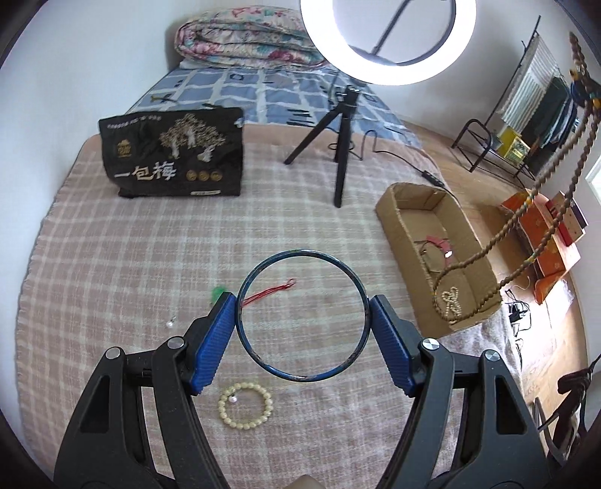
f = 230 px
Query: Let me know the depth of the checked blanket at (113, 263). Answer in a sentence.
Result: Its depth is about 9.8in.
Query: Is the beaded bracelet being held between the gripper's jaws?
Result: No, the beaded bracelet is lying on the checked cloth.
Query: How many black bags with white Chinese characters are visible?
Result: There is one such bag.
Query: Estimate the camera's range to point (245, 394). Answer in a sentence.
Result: I'd estimate 8.2in.
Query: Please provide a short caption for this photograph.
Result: Gripper holding a dark ring above checked cloth
